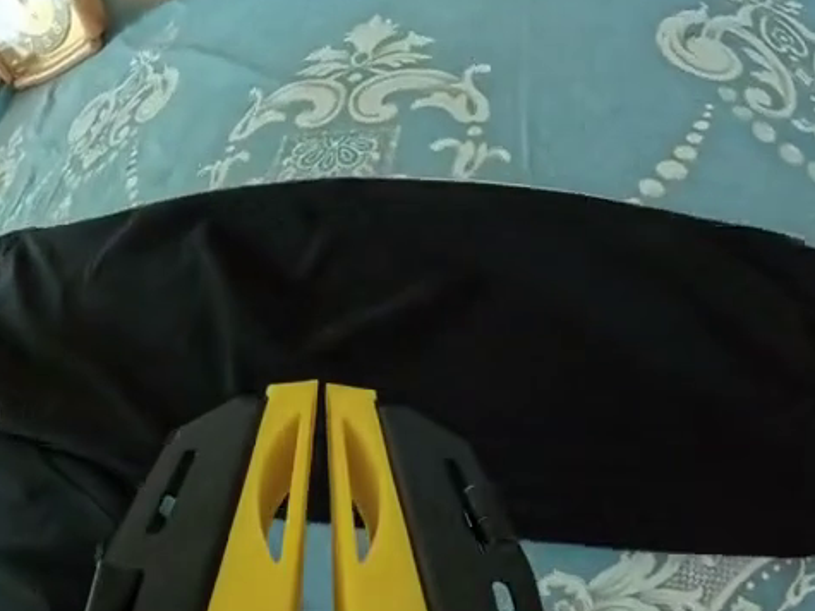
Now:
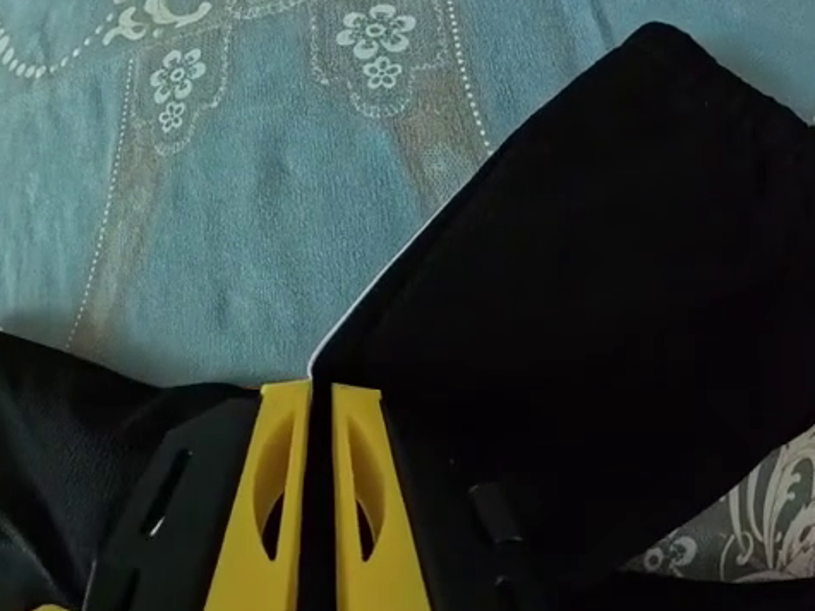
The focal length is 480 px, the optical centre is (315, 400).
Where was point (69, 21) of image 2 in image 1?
[179, 188]
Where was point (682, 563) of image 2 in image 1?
out of view
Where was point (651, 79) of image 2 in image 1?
[542, 352]
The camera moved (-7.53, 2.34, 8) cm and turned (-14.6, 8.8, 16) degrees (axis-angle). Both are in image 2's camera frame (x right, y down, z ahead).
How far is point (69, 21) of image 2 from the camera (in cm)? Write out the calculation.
In image 1: (179, 188)
Lens distortion: too large to triangulate
Depth ≈ 25.3 cm
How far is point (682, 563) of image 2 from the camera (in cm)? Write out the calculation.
In image 1: out of view, so can't triangulate
Depth ≈ 15.2 cm
